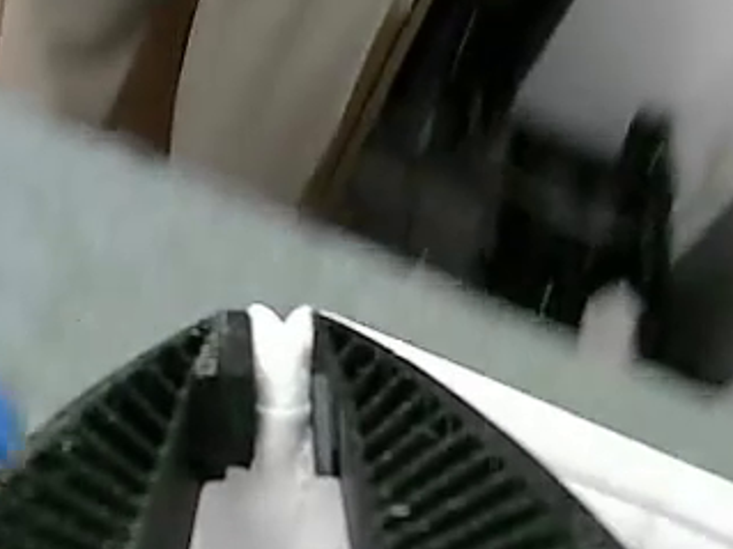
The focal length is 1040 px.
Estimate, in the real 3D scene, the distance from point (x=86, y=488) to point (x=616, y=111). (in cm) Tell me briefly.
Around 142.7 cm, point to point.

How far from the camera would you say point (x=616, y=111) is? (in cm) Tell me briefly.
I'd estimate 145.3 cm.

Please compare point (x=86, y=488) and point (x=426, y=329) and say which is nearer to the camera. Tell me briefly.
The closer one is point (x=86, y=488).

Could you estimate how far point (x=104, y=469) is from the camera? (in cm) Tell me briefly.
Maybe 10.0 cm.

What's the distance to point (x=407, y=527) from the camera position? (in cm) Tell me briefly.
I'd estimate 9.5 cm.

Camera-to-point (x=573, y=81) range? (in cm) Tell me briefly.
Estimated at 152.2 cm.

Need depth of point (x=451, y=242) from the camera. (in cm) Tell me briefly.
I'd estimate 141.3 cm.

